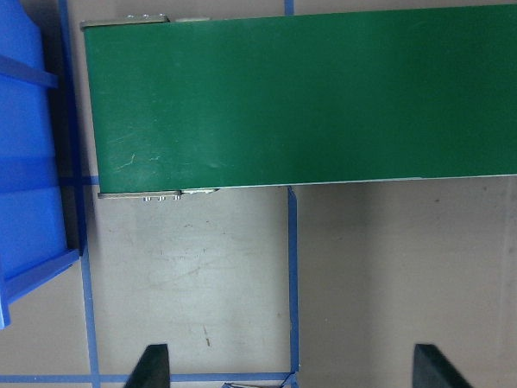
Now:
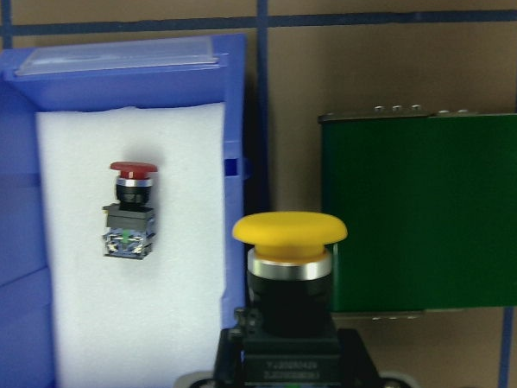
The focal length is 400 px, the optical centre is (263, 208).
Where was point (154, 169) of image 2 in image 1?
out of view
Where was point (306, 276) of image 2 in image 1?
out of view
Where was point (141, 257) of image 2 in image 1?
out of view
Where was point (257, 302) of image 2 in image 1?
moved
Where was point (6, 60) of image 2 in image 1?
out of view
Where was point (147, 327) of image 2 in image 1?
out of view
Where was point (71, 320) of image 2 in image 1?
out of view
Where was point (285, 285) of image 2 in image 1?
out of view
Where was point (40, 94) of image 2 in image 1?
out of view
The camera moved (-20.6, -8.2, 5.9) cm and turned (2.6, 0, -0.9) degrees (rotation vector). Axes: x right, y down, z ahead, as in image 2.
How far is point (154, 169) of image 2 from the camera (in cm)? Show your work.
Same point in image 1: out of view, so can't triangulate
Depth ≈ 32.9 cm
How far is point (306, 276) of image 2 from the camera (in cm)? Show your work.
Same point in image 1: out of view, so can't triangulate
Depth ≈ 13.4 cm
